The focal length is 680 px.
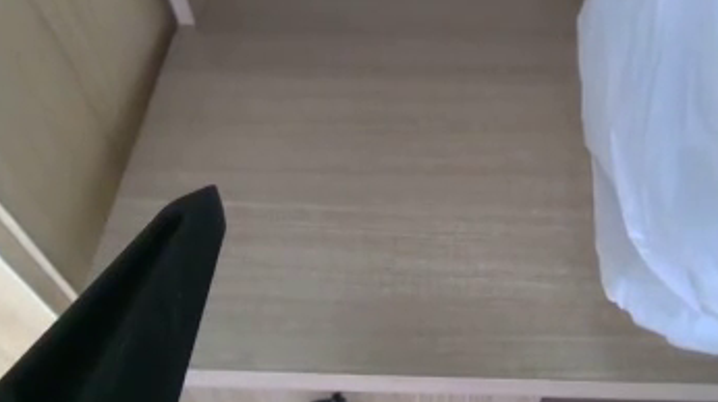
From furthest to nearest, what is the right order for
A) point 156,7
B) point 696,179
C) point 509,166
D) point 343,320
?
point 156,7 → point 509,166 → point 343,320 → point 696,179

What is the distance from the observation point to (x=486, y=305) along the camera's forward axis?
0.434m

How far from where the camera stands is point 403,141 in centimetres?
52.4

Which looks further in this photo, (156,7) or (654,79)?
(156,7)

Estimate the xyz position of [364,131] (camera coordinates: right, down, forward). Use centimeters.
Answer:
(0.4, -5.2, 53.2)

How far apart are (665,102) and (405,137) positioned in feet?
0.662

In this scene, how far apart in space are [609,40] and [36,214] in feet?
1.313

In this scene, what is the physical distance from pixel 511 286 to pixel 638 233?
8.9 cm

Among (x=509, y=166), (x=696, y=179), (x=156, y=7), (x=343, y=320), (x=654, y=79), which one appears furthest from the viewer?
(x=156, y=7)

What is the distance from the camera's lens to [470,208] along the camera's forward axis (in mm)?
483

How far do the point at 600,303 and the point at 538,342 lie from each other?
2.03 inches

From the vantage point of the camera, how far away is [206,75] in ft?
1.897

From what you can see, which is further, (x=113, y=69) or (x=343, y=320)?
(x=113, y=69)

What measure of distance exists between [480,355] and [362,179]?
16.0 centimetres

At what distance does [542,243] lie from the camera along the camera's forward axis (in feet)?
1.511

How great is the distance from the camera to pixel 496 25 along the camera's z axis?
1.970ft

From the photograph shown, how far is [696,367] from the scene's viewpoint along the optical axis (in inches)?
15.69

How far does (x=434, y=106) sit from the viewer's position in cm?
54.4

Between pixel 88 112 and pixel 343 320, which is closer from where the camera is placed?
pixel 343 320

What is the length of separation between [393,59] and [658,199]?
0.273 m

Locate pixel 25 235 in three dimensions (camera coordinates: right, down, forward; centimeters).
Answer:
(-21.5, 2.3, 46.3)

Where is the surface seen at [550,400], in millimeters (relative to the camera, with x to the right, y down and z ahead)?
(137, 144, 480)

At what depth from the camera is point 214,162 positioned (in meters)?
0.520
